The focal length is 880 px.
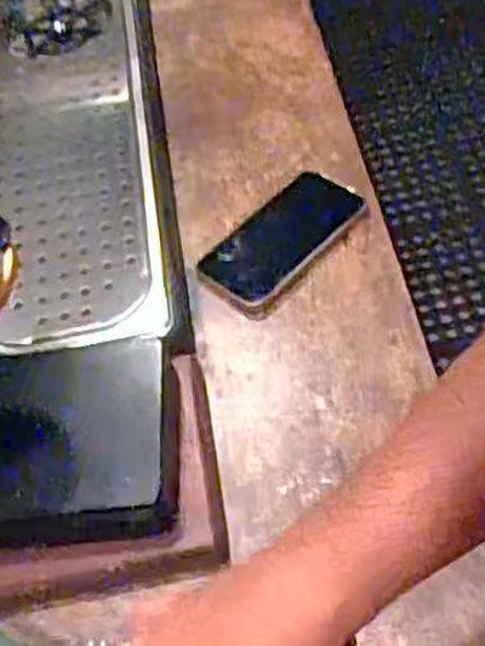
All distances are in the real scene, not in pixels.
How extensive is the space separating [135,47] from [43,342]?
37.1 centimetres

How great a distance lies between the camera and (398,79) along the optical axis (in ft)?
2.60

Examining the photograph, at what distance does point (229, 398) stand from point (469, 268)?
1.648 feet

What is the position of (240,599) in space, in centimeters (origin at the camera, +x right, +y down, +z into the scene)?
(-0.1, 12.0, 38.0)

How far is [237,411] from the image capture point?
640 mm

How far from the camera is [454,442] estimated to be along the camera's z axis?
377 mm

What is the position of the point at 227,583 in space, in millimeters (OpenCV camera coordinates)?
(-7, 115, 388)

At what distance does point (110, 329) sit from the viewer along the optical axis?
64.2cm

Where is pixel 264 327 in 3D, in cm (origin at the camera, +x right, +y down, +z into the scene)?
(1.8, 0.4, 67.9)

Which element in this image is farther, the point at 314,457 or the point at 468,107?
the point at 468,107

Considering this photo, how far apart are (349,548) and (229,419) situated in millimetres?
269

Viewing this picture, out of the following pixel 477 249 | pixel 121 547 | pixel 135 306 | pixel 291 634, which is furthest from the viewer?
pixel 477 249

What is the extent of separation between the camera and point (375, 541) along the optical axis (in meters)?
0.38

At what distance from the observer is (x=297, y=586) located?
373 mm

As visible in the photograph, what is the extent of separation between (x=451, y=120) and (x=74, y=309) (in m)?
0.44

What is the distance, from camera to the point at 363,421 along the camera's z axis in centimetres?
62.3

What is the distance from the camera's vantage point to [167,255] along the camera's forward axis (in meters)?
0.70

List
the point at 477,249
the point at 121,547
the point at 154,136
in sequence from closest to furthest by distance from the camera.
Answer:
the point at 121,547 → the point at 154,136 → the point at 477,249

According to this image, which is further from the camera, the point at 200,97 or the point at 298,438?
the point at 200,97

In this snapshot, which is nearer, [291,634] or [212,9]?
[291,634]

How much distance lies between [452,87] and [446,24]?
95mm

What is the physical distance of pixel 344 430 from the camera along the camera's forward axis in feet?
2.04

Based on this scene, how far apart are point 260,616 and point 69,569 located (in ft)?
0.75
